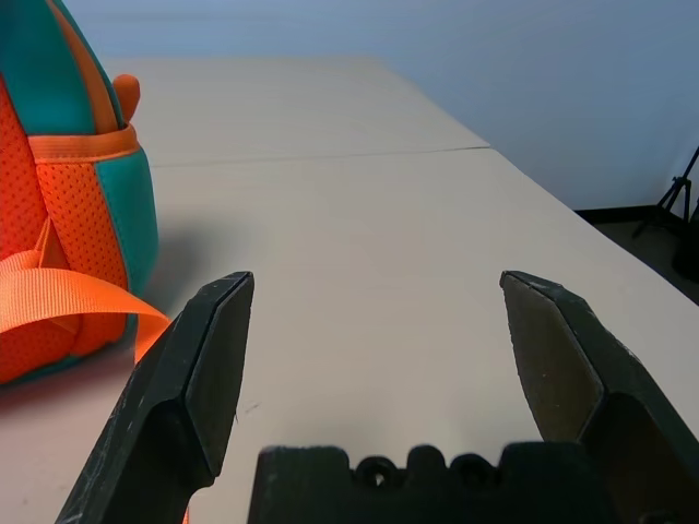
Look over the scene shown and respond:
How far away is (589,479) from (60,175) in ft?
0.70

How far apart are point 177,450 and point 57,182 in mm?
158

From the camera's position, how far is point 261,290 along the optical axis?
0.925ft

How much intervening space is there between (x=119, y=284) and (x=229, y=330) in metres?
0.14

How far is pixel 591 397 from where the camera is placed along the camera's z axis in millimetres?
77

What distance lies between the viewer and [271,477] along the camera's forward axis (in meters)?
0.06

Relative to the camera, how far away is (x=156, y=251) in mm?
239

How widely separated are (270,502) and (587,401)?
6.0 centimetres

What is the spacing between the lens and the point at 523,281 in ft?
0.37

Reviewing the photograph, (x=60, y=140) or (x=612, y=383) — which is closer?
(x=612, y=383)

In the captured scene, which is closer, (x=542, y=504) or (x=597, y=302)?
(x=542, y=504)

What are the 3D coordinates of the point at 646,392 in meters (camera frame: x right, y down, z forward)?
(0.052, 0.022, 0.073)

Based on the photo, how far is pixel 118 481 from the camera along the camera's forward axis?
62 mm

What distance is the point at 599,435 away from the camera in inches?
3.06

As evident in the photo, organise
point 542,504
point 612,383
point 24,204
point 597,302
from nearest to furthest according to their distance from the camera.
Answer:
point 542,504 → point 612,383 → point 24,204 → point 597,302

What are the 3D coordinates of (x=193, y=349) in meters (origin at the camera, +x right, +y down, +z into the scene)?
(-0.030, 0.017, 0.085)

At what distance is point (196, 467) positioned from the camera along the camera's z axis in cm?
8.4

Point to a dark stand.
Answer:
(687,197)
